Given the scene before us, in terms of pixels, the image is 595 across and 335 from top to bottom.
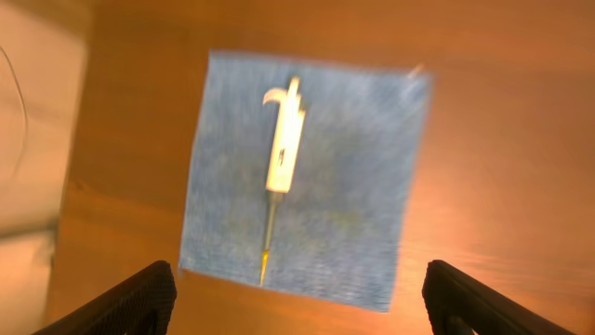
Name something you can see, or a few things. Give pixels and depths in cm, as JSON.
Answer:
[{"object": "pipette", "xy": [285, 148], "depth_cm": 37.5}, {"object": "cloth", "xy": [362, 186], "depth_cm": 38.0}]

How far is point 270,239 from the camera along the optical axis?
15.53 inches

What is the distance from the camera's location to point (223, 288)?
1.328 ft

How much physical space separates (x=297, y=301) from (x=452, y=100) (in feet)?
1.051

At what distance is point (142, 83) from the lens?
0.413 metres

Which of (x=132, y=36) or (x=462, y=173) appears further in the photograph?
(x=132, y=36)

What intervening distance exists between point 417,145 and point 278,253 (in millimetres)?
223

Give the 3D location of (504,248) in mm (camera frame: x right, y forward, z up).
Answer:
(261, 365, -98)

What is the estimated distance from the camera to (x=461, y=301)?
0.072 m

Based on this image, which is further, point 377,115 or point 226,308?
point 226,308

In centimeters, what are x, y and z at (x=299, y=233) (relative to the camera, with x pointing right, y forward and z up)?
(1.2, 39.0, -8.3)

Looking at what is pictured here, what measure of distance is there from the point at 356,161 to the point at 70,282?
438mm

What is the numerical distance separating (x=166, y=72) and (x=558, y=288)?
1.847 feet

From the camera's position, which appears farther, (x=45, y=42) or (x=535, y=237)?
(x=45, y=42)

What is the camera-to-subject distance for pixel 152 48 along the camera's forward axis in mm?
411

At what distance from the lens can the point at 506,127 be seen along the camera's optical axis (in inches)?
14.25

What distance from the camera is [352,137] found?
14.98 inches

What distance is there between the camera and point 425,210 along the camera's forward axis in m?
0.374
